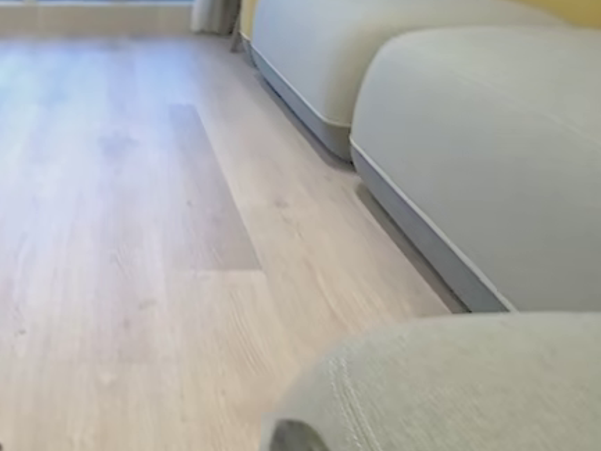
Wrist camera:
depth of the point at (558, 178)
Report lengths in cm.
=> Approx. 98.5 cm
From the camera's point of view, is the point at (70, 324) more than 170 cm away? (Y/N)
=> N
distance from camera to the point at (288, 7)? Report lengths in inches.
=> Approx. 94.2 in
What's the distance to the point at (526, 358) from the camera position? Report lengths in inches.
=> Approx. 17.3 in
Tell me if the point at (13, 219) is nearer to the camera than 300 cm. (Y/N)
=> Y
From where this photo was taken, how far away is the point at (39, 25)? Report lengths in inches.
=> Approx. 146.4 in
